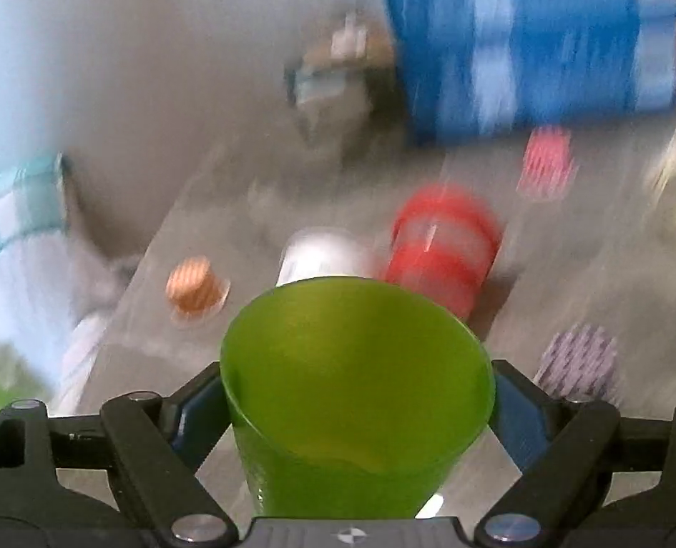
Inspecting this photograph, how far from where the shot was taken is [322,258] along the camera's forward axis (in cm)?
31.0

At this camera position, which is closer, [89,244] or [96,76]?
[96,76]

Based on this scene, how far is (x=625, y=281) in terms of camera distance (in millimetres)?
310

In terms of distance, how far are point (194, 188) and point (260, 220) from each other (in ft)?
0.517

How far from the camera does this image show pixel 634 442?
0.081 m

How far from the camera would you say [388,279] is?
316 millimetres

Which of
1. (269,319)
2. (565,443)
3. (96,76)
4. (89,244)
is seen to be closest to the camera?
(565,443)

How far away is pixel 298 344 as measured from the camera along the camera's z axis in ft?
0.486

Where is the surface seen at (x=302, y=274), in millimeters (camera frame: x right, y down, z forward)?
(-21, 0, 307)

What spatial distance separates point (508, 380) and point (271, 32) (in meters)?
0.700

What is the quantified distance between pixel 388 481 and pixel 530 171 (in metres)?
0.374

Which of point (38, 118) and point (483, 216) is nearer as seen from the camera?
point (483, 216)

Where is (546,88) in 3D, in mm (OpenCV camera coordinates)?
(210, -186, 486)

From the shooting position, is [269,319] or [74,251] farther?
[74,251]

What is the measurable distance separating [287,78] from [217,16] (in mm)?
140

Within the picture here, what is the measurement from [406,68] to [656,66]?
269mm

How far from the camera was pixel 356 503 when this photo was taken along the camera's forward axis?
0.113 meters

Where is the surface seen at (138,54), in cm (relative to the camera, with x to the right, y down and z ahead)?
(-30.4, -32.6, 71.6)

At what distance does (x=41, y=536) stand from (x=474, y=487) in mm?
219

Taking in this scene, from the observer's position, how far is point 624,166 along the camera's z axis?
0.419 meters

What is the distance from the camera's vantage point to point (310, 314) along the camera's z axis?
0.496 feet

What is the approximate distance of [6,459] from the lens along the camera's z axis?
3.02 inches

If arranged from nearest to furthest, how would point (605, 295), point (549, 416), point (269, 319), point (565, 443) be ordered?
1. point (565, 443)
2. point (549, 416)
3. point (269, 319)
4. point (605, 295)
